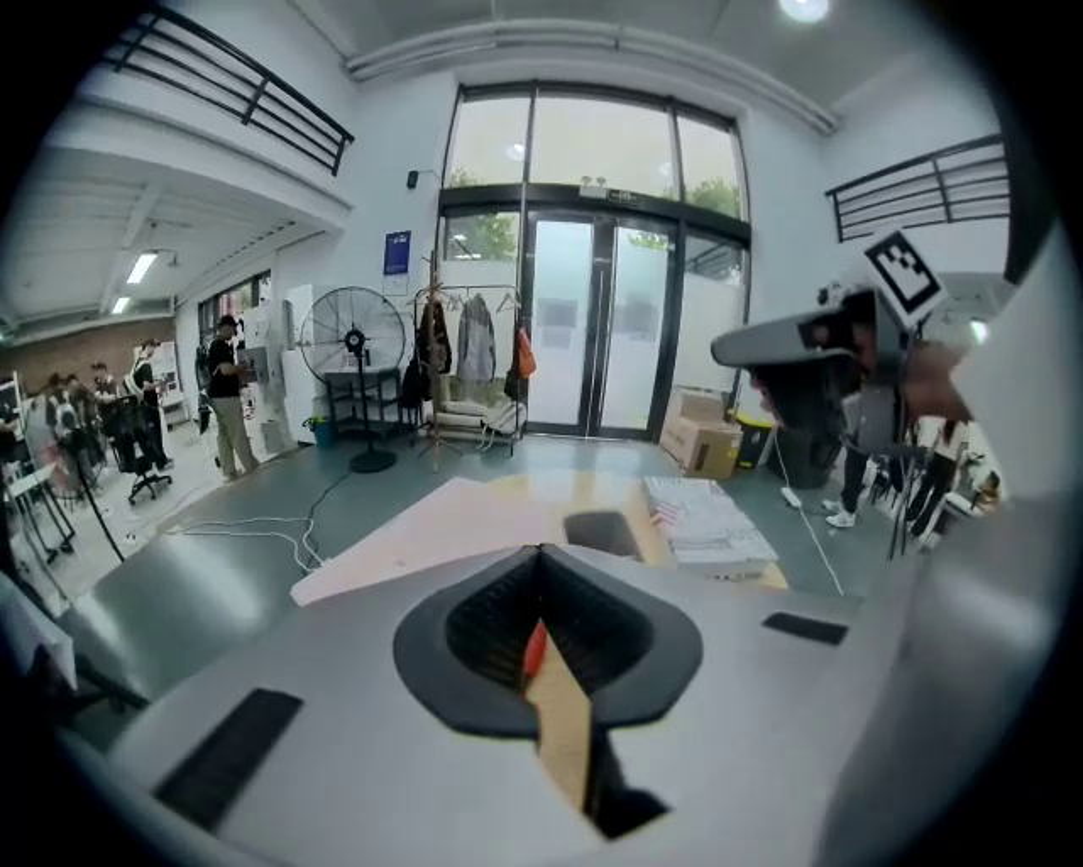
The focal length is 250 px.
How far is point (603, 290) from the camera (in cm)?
237.0
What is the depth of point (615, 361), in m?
2.578
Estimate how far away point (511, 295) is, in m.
2.186
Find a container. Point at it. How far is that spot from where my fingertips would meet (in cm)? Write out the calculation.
Where the fingertips would meet: at (555, 542), depth ≈ 11.0 cm
Container: at (603, 532), depth ≈ 31.0 cm
Forward = object depth − fingertip depth = 31.0 − 11.0 = 20.0 cm
Right of the fingertips ≈ 7.6 cm
Down from the fingertips ≈ 8.6 cm
Straight-line distance = √(forward² + right² + down²) = √(20.0² + 7.6² + 8.6²) = 23.1 cm
